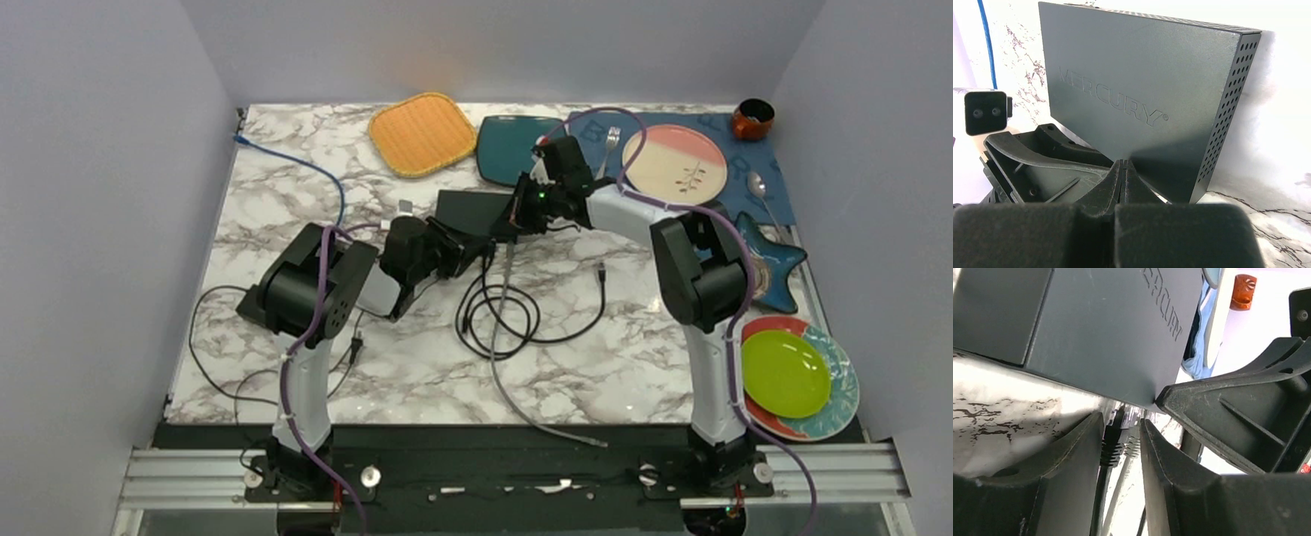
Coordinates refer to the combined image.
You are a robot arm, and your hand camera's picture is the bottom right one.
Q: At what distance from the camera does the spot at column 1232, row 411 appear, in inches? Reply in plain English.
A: Along the camera's viewing axis, the spot at column 1232, row 411 is 6.5 inches out.
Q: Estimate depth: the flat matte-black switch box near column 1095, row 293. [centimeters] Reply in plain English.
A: The z-distance from the camera to the flat matte-black switch box near column 1095, row 293 is 6.9 centimeters.
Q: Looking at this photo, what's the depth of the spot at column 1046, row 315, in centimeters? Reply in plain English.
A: The z-distance from the camera to the spot at column 1046, row 315 is 5.4 centimeters.
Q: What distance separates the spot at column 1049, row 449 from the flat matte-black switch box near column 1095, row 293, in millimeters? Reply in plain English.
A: In the real scene, the spot at column 1049, row 449 and the flat matte-black switch box near column 1095, row 293 are separated by 57 millimeters, point to point.
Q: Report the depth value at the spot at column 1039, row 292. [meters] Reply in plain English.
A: The camera sees the spot at column 1039, row 292 at a depth of 0.053 meters.
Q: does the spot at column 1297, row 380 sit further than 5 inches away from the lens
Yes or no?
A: yes
